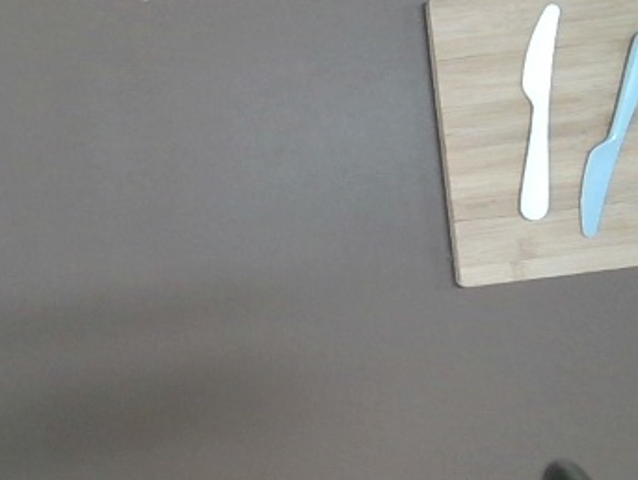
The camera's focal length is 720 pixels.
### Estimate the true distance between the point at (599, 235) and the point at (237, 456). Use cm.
35.8 cm.

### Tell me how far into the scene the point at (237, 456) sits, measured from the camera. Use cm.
61.5 cm.

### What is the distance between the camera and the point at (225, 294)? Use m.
0.606 m.

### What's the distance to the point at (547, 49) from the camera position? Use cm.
59.7 cm.

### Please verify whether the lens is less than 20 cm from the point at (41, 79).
Nope.

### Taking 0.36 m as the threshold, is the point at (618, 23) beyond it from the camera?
Yep.

